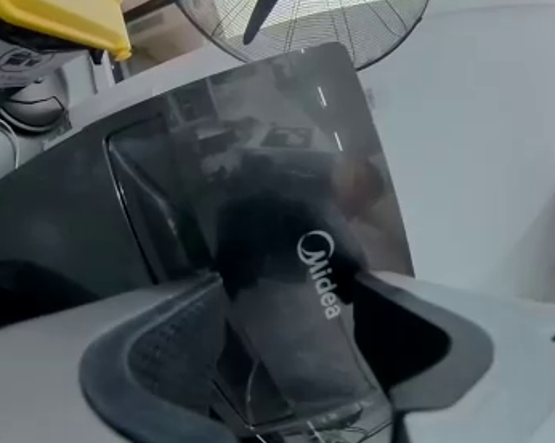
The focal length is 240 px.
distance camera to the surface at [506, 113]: 32.6 in.
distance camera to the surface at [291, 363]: 4.4 in.
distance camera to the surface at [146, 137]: 3.2 in.
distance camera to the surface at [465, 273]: 43.1 in.
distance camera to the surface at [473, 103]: 32.1 in.
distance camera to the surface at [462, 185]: 36.9 in.
